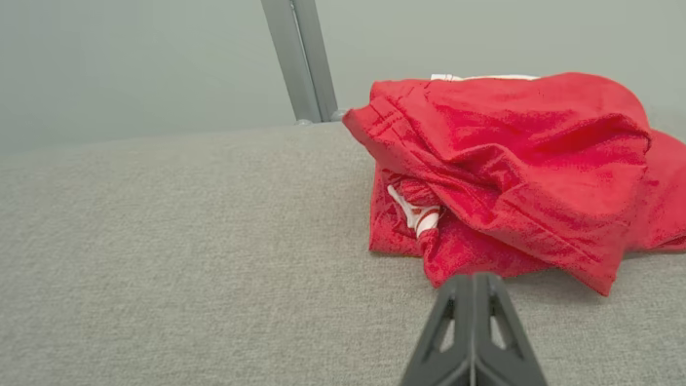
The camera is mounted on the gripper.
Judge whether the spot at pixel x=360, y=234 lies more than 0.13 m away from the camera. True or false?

true

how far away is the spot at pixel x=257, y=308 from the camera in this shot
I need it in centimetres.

The depth is 25.1 cm.

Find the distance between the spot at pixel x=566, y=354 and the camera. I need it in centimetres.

I'd estimate 18.6 cm.

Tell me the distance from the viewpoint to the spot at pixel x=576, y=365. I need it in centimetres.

I'd estimate 18.1 cm.

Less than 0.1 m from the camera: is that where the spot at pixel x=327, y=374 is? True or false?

false

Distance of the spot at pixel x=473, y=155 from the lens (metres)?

Around 0.234 m.

